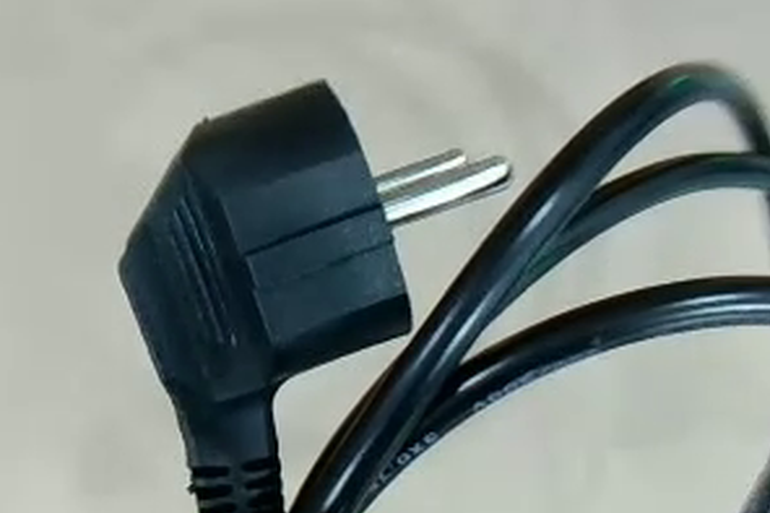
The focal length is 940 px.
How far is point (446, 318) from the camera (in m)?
0.123
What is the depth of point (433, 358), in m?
0.123
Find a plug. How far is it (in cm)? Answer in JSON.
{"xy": [258, 269], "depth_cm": 11.8}
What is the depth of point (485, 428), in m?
0.312
